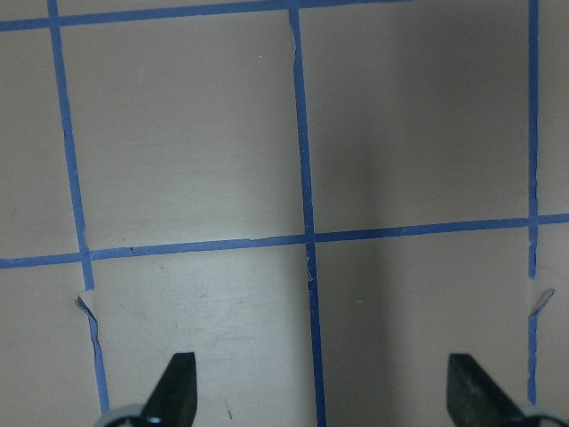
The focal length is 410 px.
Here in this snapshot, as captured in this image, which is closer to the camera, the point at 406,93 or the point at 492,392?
the point at 492,392

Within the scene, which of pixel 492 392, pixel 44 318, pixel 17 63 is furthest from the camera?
pixel 44 318

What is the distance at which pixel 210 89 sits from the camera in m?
0.42

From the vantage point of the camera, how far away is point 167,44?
1.368 feet

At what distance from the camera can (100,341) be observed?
453 millimetres

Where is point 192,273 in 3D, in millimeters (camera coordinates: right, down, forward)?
(-102, 63, 446)

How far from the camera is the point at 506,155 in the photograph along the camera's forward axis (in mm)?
436

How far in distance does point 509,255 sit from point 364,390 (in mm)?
219

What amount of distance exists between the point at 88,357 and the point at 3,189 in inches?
7.92

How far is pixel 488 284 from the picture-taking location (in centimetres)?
45.2

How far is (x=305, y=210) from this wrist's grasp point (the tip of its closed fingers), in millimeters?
286

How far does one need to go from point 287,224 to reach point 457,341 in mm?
231

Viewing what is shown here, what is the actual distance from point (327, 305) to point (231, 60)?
27.8cm

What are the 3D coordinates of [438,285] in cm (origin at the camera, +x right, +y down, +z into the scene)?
(16.6, 7.7, 45.2)

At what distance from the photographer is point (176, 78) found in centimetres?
42.1

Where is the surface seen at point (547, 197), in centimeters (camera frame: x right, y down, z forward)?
(28.0, -1.9, 44.2)

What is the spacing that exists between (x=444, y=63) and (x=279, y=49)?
0.17 metres

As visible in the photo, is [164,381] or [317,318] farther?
[317,318]

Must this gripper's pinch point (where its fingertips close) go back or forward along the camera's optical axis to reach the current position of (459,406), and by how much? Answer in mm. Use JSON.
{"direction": "back", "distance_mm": 25}

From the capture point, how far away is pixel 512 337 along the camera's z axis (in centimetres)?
46.0

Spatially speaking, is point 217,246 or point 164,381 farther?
point 217,246

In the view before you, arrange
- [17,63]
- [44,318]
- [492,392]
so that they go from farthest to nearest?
1. [44,318]
2. [17,63]
3. [492,392]

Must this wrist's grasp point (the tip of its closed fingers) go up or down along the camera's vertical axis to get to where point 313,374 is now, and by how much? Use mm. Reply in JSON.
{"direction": "down", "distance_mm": 121}

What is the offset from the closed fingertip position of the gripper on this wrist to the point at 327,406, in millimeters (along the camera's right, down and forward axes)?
(34, 159, 307)

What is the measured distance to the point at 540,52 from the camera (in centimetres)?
42.4

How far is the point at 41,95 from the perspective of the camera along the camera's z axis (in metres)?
0.42

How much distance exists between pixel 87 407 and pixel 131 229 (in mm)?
212
